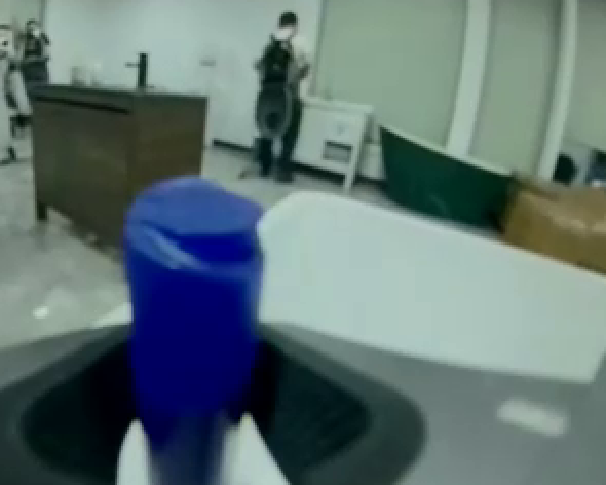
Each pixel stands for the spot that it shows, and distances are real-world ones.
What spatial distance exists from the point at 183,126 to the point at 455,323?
1064mm

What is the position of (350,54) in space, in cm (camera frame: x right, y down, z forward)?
(63.6, -200.1, 313.9)

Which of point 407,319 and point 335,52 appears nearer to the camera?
point 407,319

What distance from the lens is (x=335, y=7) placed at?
296.2cm

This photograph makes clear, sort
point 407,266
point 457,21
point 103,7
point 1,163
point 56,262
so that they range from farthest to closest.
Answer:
point 103,7
point 457,21
point 1,163
point 56,262
point 407,266

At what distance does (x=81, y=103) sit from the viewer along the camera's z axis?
88.7 cm

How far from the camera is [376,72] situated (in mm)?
3153

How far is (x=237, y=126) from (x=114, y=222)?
10.032ft

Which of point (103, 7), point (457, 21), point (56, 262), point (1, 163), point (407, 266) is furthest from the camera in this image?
point (103, 7)

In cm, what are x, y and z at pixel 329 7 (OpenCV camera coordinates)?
(48.2, -256.1, 297.6)

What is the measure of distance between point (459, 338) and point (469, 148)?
9.906ft

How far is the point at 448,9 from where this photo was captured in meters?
2.71

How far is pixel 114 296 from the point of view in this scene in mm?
1026

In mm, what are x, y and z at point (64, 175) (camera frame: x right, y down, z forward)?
(-979, -248, 1012)

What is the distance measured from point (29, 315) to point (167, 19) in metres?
4.41

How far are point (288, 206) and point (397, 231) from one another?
0.24 metres

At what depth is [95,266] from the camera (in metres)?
1.13

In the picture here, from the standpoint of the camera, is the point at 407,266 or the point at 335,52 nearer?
the point at 407,266

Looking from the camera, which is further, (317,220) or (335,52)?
(335,52)

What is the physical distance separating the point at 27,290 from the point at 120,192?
0.53m

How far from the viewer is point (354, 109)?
284.9 centimetres

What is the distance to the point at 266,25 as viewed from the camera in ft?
10.41

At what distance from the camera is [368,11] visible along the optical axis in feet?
9.54
